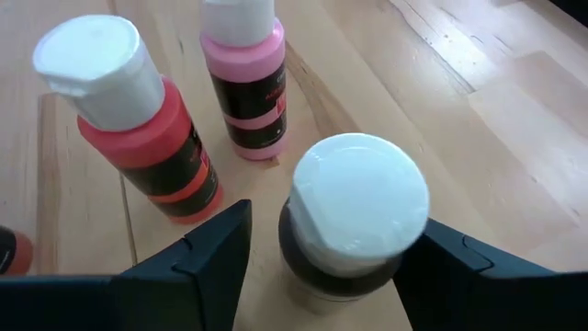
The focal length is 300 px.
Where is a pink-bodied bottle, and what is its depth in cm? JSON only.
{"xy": [242, 37], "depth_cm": 10.4}
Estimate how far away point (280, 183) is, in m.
0.17
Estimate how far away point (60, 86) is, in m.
0.07
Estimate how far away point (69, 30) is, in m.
0.08
